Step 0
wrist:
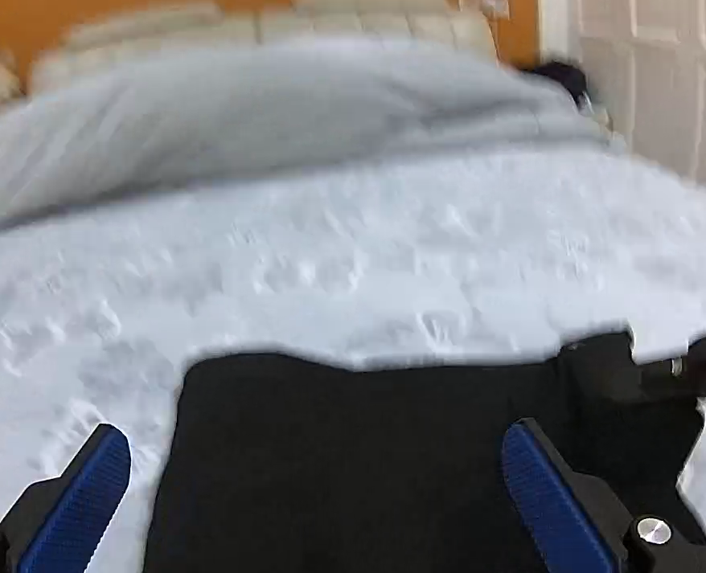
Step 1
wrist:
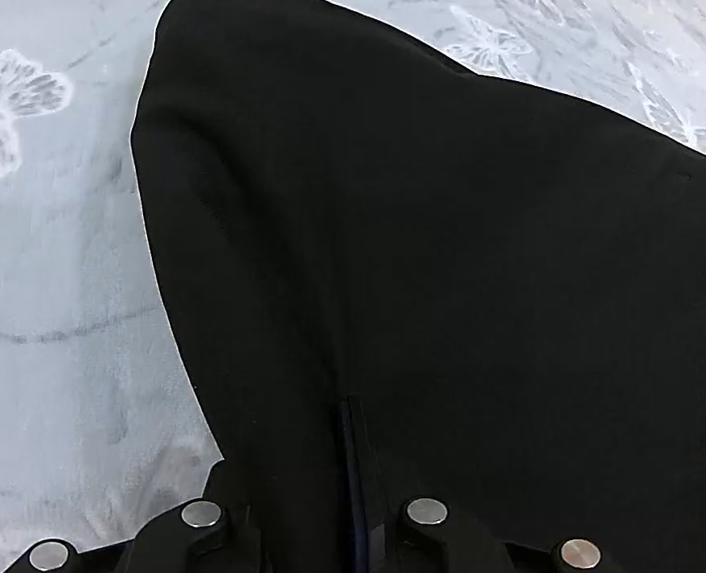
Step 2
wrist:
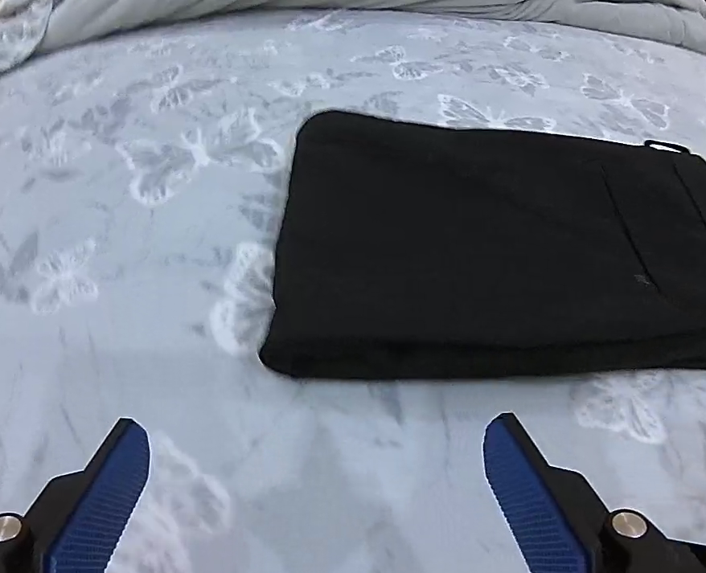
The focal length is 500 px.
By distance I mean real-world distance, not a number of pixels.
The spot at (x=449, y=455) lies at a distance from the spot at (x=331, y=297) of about 0.10 metres.
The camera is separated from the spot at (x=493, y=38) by 0.71 metres.
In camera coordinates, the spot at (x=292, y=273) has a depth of 0.27 metres.
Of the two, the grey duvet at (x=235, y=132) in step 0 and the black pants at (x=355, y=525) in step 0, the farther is the grey duvet.
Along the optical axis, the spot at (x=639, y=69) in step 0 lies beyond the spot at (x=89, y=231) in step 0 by 0.86 metres.
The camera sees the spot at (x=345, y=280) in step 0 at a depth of 0.53 metres.
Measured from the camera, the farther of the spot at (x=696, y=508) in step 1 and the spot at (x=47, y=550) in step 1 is the spot at (x=696, y=508) in step 1.
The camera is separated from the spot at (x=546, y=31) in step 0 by 1.98 metres.
